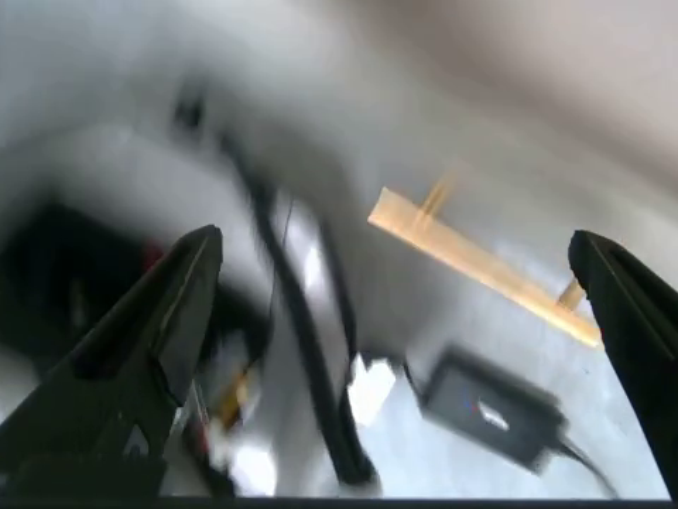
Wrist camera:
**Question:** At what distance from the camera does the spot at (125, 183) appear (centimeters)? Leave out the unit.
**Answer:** 48.8

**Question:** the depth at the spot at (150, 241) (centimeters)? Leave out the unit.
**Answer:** 48.8

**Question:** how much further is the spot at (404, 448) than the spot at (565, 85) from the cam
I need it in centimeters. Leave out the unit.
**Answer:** 33.2

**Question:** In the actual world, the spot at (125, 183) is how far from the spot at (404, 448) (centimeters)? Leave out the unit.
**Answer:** 51.3

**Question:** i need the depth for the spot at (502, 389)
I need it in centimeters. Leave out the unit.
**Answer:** 65.1

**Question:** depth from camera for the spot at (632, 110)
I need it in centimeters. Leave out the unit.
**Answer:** 33.7

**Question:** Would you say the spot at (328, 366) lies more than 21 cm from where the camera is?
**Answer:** Yep

